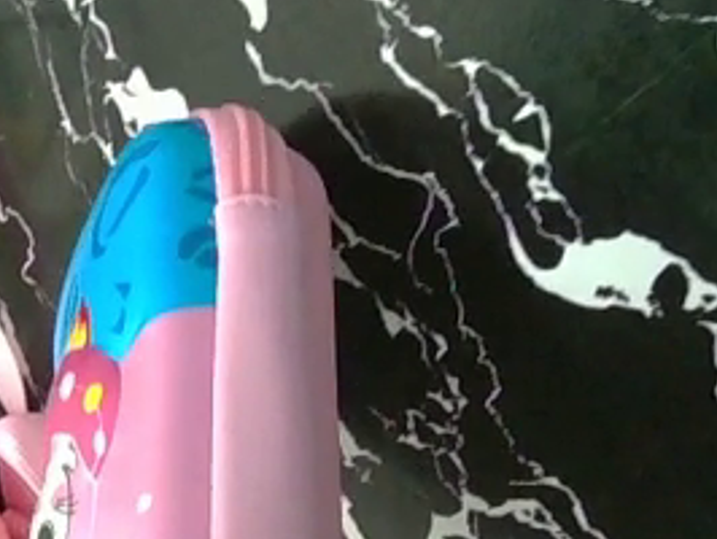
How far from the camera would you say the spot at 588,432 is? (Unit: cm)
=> Roughly 15.4 centimeters from the viewpoint.
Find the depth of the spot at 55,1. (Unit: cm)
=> Around 22.8 centimeters.
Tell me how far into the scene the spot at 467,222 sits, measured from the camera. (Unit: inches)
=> The depth is 6.3 inches.
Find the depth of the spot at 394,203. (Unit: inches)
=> 6.7 inches or so.
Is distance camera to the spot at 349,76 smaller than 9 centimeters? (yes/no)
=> no
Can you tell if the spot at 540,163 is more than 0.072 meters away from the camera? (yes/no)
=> yes
